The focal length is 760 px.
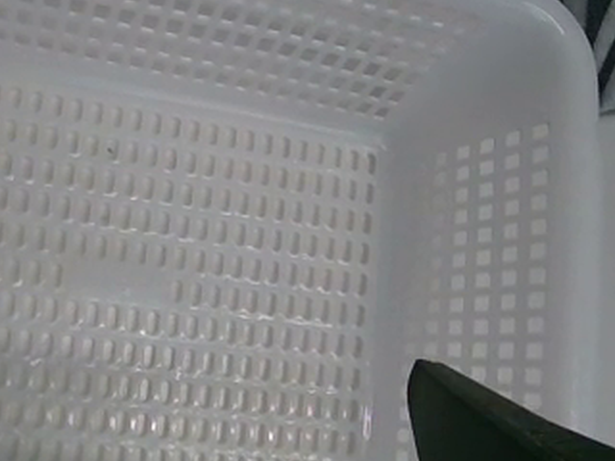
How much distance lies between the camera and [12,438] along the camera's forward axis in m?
0.310

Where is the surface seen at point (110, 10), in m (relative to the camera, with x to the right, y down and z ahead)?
(-0.082, -0.092, 0.313)

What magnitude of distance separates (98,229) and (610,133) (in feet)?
1.009

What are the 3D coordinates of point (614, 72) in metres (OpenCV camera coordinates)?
(0.163, -0.084, 0.440)

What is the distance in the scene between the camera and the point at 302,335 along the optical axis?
0.372 meters

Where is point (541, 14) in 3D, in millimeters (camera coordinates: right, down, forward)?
(93, -87, 330)

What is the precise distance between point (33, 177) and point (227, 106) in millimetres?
101

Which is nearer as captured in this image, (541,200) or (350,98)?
(541,200)

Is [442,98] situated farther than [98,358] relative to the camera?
Yes

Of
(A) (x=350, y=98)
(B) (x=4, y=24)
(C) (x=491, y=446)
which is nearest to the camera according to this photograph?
(C) (x=491, y=446)

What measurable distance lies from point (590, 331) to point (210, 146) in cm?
18.7

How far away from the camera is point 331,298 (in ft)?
1.252

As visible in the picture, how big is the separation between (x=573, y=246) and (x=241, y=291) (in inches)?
5.74

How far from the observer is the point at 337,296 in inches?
15.07

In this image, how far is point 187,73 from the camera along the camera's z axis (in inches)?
13.96

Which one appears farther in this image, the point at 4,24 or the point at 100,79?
the point at 100,79

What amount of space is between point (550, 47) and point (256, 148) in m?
0.137

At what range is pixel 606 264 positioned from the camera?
1.503 feet

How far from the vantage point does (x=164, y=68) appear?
349 mm

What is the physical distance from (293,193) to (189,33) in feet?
0.317

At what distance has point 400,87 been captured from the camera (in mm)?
371

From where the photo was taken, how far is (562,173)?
0.327 meters

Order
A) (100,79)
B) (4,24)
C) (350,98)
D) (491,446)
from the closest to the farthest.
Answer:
(491,446)
(4,24)
(100,79)
(350,98)
